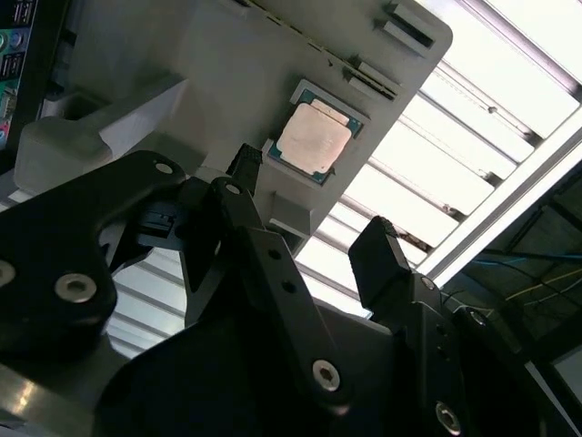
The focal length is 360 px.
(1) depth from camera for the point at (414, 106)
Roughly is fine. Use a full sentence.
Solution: The point at (414, 106) appears at a camera distance of 26 cm.
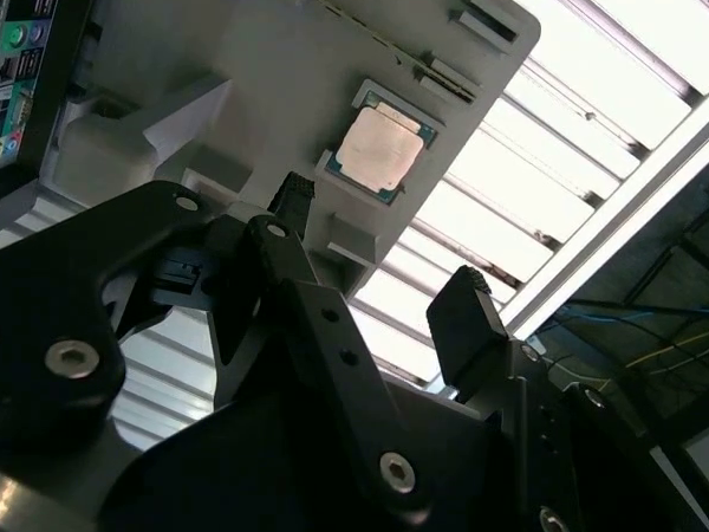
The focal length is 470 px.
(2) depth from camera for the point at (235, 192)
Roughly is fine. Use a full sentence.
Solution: The point at (235, 192) appears at a camera distance of 27 cm.
